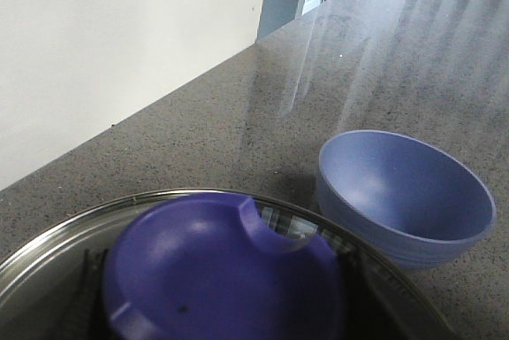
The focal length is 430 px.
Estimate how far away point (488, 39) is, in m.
0.933
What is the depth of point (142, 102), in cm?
52.8
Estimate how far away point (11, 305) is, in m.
0.155
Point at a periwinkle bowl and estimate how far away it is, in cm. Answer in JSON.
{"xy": [388, 186], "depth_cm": 42.7}
